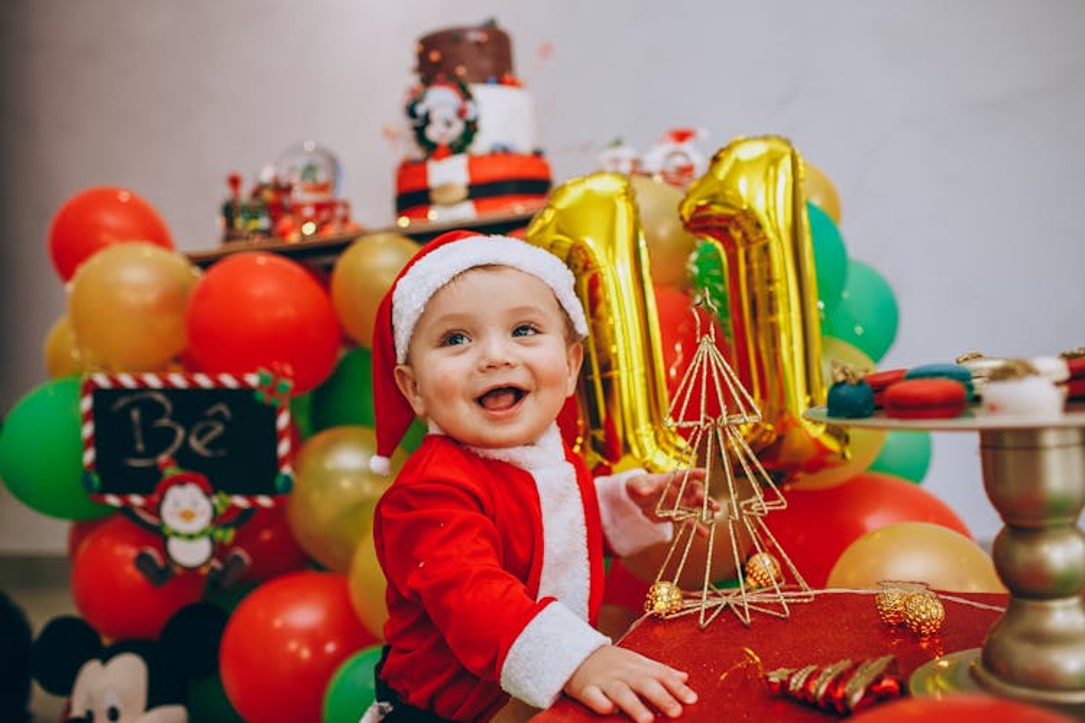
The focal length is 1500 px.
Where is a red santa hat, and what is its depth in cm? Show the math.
Pixel: (415, 301)
Opposite edges: (369, 460), (522, 240)
Size in the image = sqrt((522 - 369)^2 + (460 - 240)^2) = 268 px
Physical size ≈ 23.9 cm
Distance = focal length * physical size / size in the image = 1500 * 23.9 / 268 = 133.8 cm
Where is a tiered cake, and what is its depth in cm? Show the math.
Pixel: (469, 132)
Opposite edges: (467, 28), (472, 217)
Size in the image = sqrt((472 - 467)^2 + (217 - 28)^2) = 189 px
Physical size ≈ 25.4 cm
Distance = focal length * physical size / size in the image = 1500 * 25.4 / 189 = 201.6 cm
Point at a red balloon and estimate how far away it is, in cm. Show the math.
Pixel: (851, 518)
Opposite edges: (776, 537), (939, 499)
Size in the image = sqrt((939 - 776)^2 + (537 - 499)^2) = 167 px
Physical size ≈ 17.7 cm
Distance = focal length * physical size / size in the image = 1500 * 17.7 / 167 = 159.0 cm
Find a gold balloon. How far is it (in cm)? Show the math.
Pixel: (770, 295)
Opposite edges: (738, 139), (802, 469)
Size in the image = sqrt((802 - 738)^2 + (469 - 139)^2) = 336 px
Physical size ≈ 32.9 cm
Distance = focal length * physical size / size in the image = 1500 * 32.9 / 336 = 146.9 cm
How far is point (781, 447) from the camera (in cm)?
147.2
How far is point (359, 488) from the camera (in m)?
1.797
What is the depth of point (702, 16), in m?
2.410
